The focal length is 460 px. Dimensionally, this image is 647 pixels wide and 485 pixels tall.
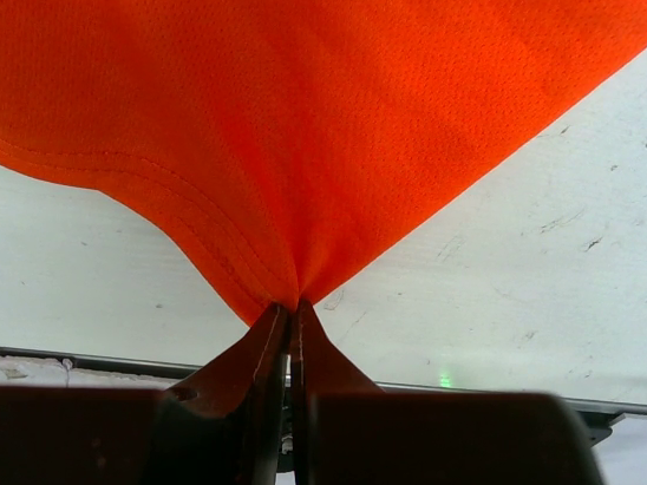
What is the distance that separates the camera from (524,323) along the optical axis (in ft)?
0.66

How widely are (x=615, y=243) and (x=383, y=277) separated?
8.4 centimetres

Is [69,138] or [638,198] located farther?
[638,198]

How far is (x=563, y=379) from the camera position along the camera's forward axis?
237 millimetres

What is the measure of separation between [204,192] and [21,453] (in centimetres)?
10.2

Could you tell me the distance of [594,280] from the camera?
183 mm

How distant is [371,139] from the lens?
0.12 m

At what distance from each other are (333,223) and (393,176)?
0.072 ft

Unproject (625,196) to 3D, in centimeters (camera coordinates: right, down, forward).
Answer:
(9.9, -1.5, 15.3)

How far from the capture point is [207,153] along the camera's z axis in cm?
12.0

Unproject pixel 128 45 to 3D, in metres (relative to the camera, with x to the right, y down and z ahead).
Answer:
(-0.044, -0.044, 0.103)

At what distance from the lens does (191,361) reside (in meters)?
0.21

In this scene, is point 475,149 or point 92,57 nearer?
point 92,57

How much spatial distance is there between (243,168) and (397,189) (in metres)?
0.04

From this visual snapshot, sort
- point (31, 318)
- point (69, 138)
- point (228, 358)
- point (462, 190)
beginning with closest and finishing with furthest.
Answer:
point (228, 358)
point (69, 138)
point (462, 190)
point (31, 318)

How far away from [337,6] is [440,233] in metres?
0.09

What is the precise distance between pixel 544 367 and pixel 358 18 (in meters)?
0.20

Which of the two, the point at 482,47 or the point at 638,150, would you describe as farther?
the point at 638,150

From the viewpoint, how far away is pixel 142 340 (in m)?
0.19

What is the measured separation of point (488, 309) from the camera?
7.55 inches

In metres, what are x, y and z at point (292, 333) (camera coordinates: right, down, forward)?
(-0.008, 0.022, 0.114)

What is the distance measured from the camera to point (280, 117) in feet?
0.38

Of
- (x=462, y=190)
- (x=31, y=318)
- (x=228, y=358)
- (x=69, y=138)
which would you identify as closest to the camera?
(x=228, y=358)
